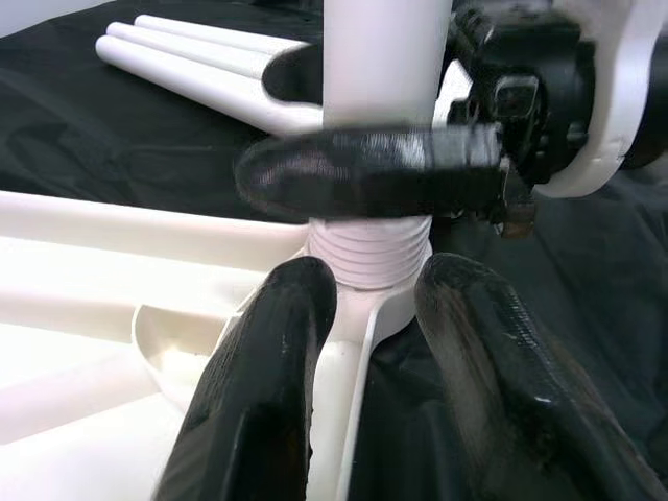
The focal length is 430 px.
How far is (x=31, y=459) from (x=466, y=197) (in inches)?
7.42

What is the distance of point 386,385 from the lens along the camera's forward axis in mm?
191

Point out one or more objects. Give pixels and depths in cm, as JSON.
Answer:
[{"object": "corner socket", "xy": [365, 273], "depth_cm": 17.9}]

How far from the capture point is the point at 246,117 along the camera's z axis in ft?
1.035

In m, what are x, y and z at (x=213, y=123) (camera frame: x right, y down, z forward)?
(-0.100, -0.104, 0.345)

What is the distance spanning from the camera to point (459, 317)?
7.2 centimetres

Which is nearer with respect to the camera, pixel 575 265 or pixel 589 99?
pixel 589 99

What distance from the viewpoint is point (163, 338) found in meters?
0.196

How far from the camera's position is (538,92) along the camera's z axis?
120 mm

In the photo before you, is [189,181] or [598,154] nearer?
[598,154]

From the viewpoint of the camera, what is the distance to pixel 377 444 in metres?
0.171

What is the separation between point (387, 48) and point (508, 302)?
0.079 m

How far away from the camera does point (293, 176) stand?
0.106 metres

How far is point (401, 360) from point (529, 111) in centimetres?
12.3

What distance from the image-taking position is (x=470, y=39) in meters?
0.127

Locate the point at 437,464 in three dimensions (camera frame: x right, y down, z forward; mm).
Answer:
(39, 82, 163)

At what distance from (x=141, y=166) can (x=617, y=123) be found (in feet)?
0.955
